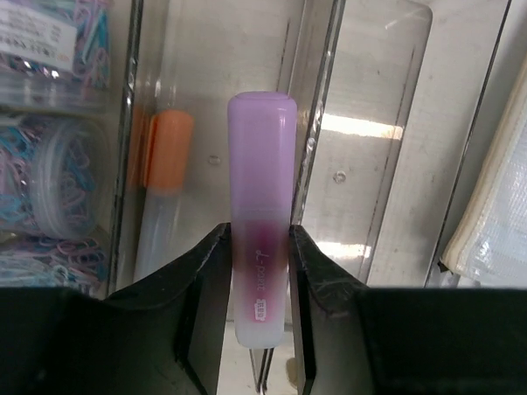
Suppose a light puff of air blows the purple highlighter seen at (x=260, y=200) slightly toward the camera's left. Do the purple highlighter seen at (x=260, y=200) and the orange highlighter seen at (x=162, y=168) end up closer together or further apart?
A: further apart
B: closer together
-> B: closer together
Would the orange highlighter seen at (x=162, y=168) appear on the right or left if this photo were shown unmirrored?
A: right
B: left
-> B: left
